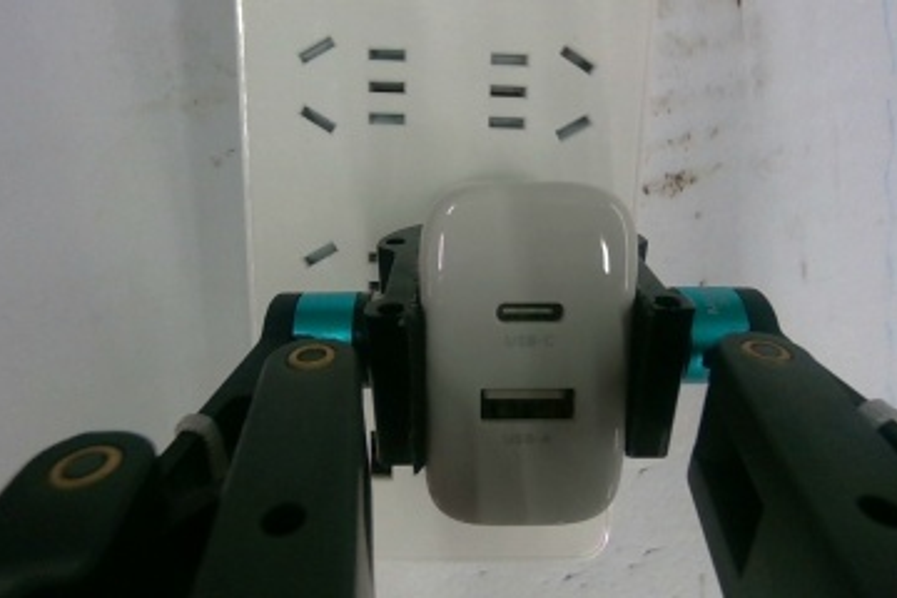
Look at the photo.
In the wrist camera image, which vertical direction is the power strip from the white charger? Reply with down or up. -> up
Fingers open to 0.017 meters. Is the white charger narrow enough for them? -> nope
